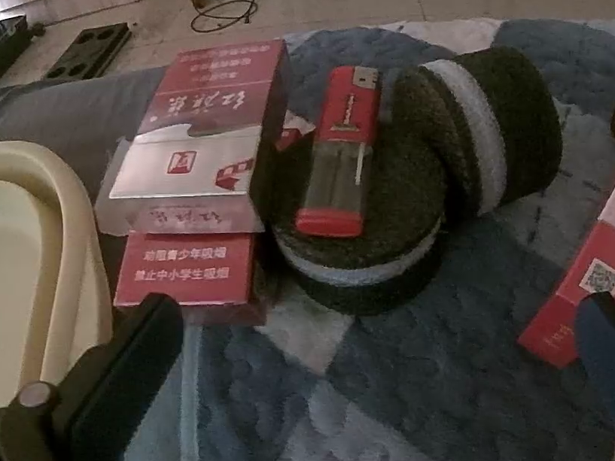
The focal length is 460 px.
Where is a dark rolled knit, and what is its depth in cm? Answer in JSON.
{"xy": [458, 151], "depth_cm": 17.0}
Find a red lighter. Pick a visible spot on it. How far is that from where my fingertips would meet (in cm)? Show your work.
Where the fingertips would meet: at (373, 287), depth ≈ 13.1 cm
Red lighter: at (341, 151), depth ≈ 17.1 cm
Ahead = object depth - fingertip depth = 17.1 - 13.1 = 4.0 cm
Right of the fingertips ≈ -1.2 cm
Down from the fingertips ≈ -4.1 cm
Distance = sqrt(ahead^2 + right^2 + down^2) = sqrt(4.0^2 + (-1.2)^2 + (-4.1)^2) = 5.9 cm
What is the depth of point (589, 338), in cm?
9.6
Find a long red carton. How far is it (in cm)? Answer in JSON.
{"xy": [601, 249], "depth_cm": 13.9}
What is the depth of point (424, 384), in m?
0.166
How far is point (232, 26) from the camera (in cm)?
139.8
